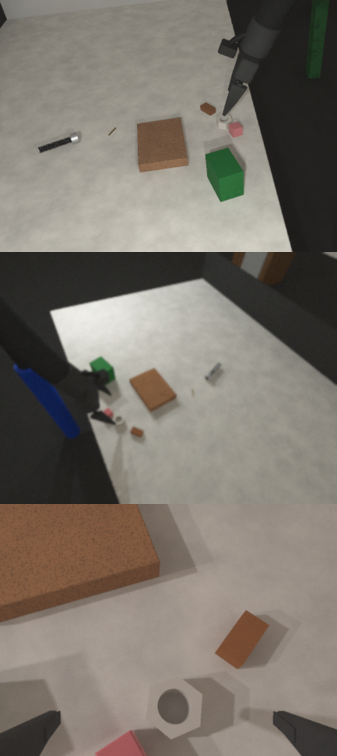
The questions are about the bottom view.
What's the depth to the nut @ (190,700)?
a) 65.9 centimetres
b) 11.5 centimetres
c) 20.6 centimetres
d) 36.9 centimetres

c) 20.6 centimetres

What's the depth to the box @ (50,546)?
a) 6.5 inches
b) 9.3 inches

b) 9.3 inches

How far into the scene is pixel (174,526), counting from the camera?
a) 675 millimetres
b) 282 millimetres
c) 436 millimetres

b) 282 millimetres

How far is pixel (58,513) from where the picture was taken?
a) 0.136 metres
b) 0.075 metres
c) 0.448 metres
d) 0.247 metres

d) 0.247 metres

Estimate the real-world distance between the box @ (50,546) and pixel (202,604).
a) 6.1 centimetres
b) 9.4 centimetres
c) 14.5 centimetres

c) 14.5 centimetres

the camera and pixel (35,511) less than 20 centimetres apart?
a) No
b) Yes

a) No

